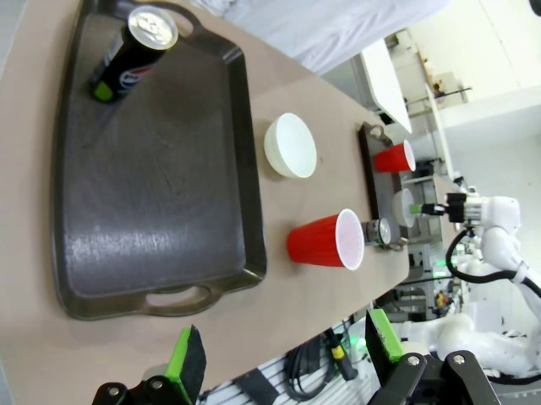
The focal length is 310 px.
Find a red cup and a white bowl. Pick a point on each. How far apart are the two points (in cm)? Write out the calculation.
Red cup: at (331, 240), depth ≈ 45.1 cm
White bowl: at (290, 147), depth ≈ 49.0 cm
Difference in the image plane ≈ 15.9 cm
Depth difference = 49.0 − 45.1 = 3.9 cm
Total distance = √(difference in the image plane² + depth difference²) = √(15.9² + 3.9²) = 16.4 cm
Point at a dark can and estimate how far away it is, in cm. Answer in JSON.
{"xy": [149, 33], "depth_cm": 22.2}
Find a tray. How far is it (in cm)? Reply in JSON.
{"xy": [156, 202], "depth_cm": 33.8}
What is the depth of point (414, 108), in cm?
388.2
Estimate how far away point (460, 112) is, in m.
3.324
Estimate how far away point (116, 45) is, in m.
0.227
